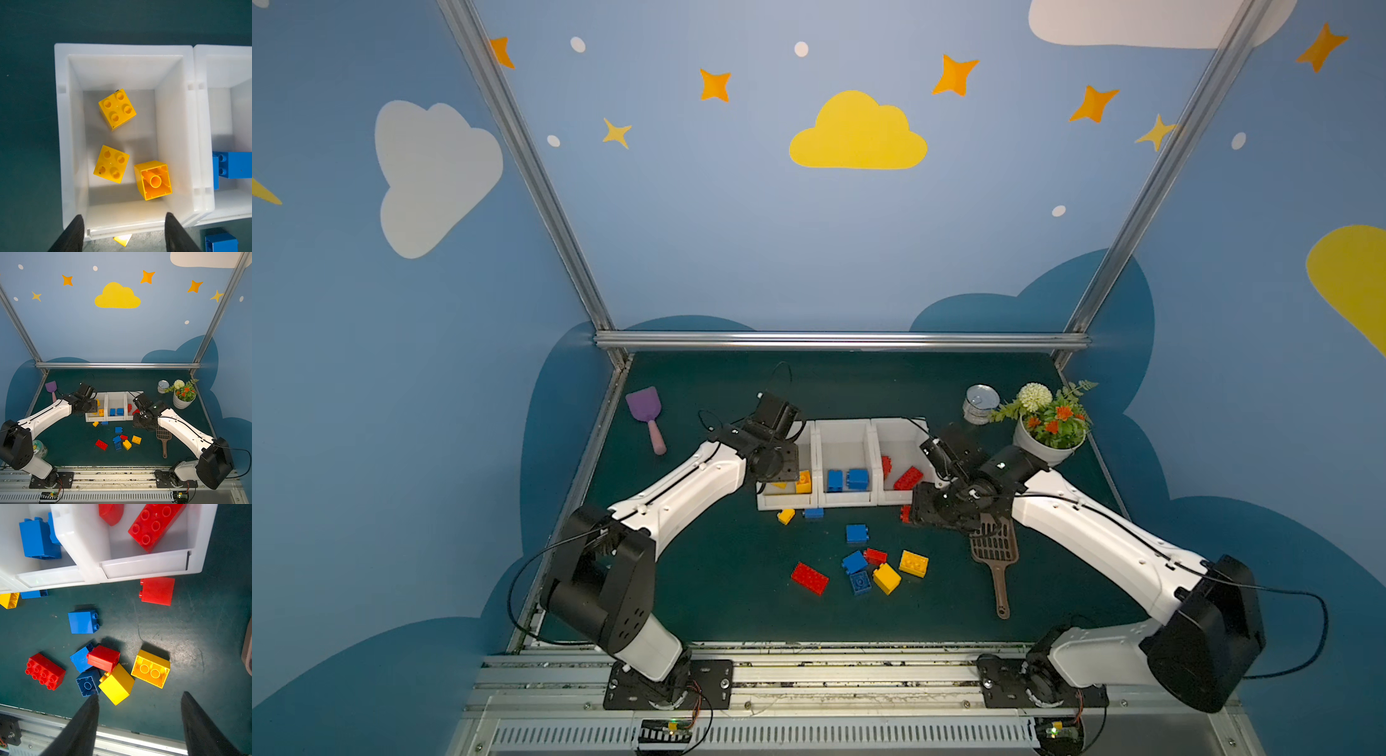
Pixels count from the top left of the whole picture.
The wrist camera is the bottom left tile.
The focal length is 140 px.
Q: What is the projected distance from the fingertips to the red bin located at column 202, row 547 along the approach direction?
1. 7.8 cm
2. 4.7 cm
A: 1. 7.8 cm
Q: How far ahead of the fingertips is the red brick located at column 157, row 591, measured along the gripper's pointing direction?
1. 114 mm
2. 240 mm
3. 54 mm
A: 1. 114 mm
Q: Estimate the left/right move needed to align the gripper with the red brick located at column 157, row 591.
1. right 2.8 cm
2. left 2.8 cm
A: 1. right 2.8 cm
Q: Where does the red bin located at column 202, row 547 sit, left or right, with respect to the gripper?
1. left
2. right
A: 2. right
